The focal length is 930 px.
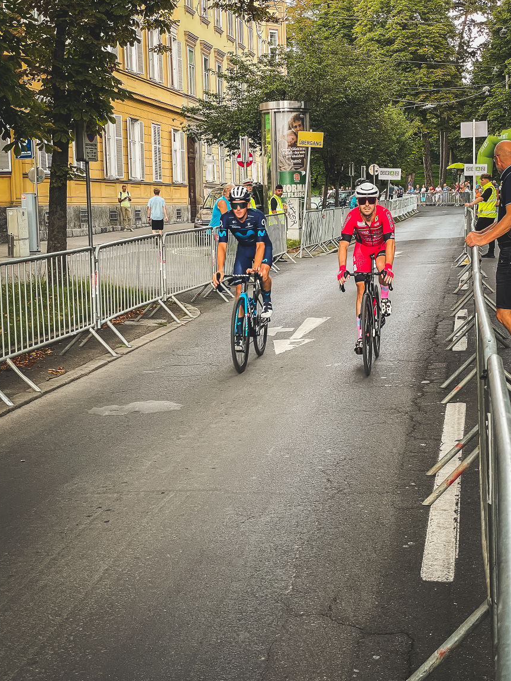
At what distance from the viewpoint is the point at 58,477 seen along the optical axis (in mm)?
6256

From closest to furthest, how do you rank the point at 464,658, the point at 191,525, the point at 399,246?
the point at 464,658 → the point at 191,525 → the point at 399,246

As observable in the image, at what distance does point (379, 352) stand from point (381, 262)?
1.23m

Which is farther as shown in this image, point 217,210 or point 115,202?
point 115,202

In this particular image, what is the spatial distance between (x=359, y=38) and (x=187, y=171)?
101 ft

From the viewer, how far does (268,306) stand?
410 inches

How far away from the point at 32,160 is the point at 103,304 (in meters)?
18.4

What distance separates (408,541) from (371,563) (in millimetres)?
339

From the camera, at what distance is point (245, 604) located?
4.16 m

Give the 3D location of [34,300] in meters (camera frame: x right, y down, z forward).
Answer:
(-2.35, -0.43, 9.82)

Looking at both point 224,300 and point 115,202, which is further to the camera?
point 115,202

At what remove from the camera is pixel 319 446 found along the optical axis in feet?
22.3

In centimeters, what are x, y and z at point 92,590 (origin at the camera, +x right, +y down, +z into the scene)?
(-77, 118, 438)

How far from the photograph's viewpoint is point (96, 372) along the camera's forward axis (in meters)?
10.3

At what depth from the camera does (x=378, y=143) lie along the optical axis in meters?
37.7

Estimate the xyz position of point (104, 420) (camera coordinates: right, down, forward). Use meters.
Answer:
(-1.29, 0.68, 7.92)

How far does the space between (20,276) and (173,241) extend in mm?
4927

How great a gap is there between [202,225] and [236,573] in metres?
31.1

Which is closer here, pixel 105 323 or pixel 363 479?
pixel 363 479

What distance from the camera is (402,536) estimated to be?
491 cm

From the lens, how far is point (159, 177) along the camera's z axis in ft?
138

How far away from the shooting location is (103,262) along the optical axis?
1171 centimetres

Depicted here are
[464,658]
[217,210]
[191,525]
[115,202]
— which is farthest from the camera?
[115,202]
